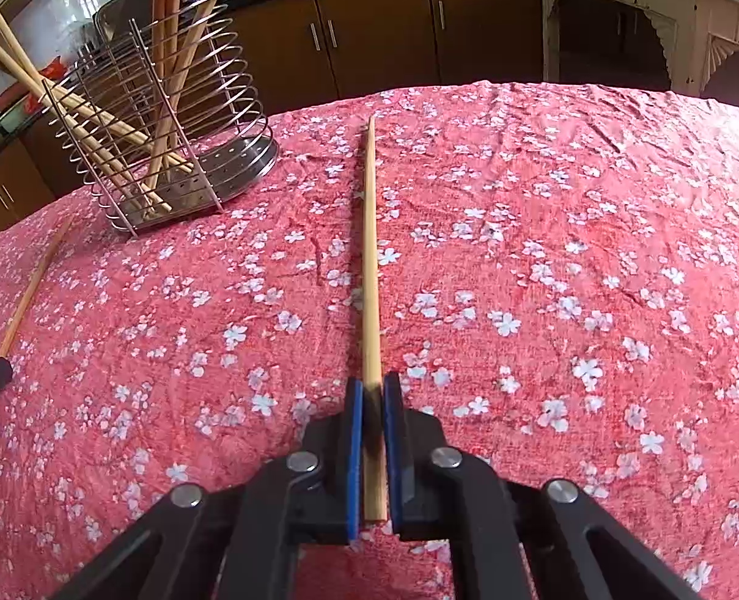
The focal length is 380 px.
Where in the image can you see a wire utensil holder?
(235, 100)

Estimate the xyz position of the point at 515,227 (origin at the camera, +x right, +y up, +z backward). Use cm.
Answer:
(7.2, 3.6, -17.4)

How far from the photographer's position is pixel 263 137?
10.13 inches

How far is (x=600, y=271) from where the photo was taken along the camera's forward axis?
0.481ft

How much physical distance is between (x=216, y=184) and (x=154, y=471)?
0.604ft

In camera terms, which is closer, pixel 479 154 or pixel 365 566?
pixel 365 566

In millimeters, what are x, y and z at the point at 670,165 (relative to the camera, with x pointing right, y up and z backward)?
(216, 96, -192)

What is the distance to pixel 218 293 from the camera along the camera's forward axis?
179mm

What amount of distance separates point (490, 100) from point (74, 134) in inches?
12.74

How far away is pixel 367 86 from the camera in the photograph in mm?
1214

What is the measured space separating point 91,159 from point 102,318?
11.1 cm

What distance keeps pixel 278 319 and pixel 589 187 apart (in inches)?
7.31

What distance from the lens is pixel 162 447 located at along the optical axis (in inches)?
5.09

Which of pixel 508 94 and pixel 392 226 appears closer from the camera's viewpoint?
pixel 392 226

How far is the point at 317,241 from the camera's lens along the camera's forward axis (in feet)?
0.62

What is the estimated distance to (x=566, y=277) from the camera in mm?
148

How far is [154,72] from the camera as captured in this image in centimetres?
15.7

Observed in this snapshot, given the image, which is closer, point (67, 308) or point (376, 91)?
point (67, 308)
